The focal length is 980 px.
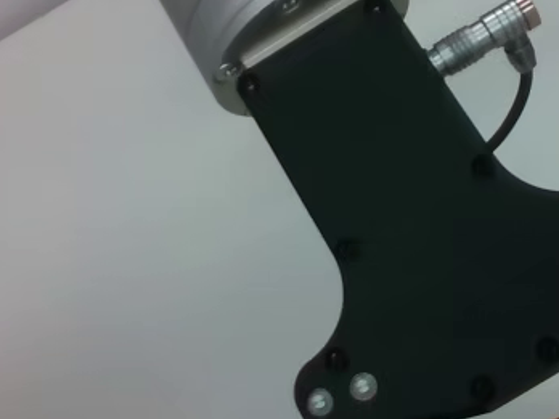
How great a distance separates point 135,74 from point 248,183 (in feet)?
0.525

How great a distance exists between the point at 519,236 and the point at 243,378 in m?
0.326

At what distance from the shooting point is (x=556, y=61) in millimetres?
534

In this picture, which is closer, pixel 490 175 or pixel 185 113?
pixel 490 175

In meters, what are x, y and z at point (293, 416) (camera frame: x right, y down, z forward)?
(0.007, 0.102, 0.484)

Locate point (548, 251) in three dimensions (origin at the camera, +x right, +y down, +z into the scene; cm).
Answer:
(5.6, 0.9, 20.2)

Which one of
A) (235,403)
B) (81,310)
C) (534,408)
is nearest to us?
(534,408)

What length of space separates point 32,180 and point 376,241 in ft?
1.673

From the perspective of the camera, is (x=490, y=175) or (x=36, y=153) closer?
(x=490, y=175)

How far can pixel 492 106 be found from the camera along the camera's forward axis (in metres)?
0.537

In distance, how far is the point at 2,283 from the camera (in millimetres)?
637

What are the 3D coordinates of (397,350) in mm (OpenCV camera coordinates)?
(25, 30, 208)

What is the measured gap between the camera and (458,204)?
20.7 cm

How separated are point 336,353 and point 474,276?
34mm

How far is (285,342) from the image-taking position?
1.678 ft

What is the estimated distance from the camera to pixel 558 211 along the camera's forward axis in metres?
0.202

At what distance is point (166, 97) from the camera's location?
671 mm

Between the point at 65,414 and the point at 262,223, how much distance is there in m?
0.151

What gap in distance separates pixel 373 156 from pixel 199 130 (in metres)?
0.431

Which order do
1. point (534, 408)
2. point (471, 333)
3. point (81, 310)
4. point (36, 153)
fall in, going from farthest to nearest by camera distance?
point (36, 153) > point (81, 310) > point (534, 408) > point (471, 333)

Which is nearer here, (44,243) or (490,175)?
(490,175)

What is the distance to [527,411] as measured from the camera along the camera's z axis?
429mm

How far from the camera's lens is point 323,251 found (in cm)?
53.4
